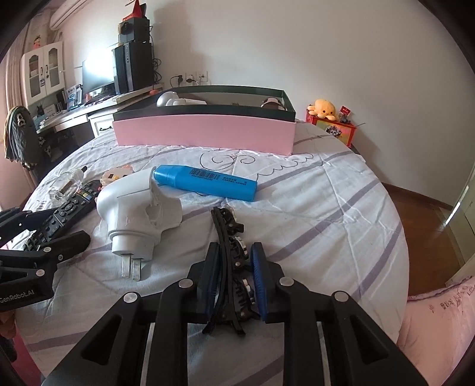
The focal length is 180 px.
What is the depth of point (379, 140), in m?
1.10
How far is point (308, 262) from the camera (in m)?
0.11
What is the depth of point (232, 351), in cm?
7.1
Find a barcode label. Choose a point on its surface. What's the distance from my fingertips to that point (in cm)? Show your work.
Where the fingertips would meet: pixel (235, 253), depth ≈ 12.9 cm
Barcode label: pixel (204, 173), depth ≈ 16.7 cm
Ahead = object depth - fingertip depth = 16.7 - 12.9 = 3.8 cm
Right of the fingertips ≈ -2.8 cm
Down from the fingertips ≈ -6.4 cm
Straight-line distance = √(ahead² + right² + down²) = √(3.8² + (-2.8)² + (-6.4)²) = 8.0 cm
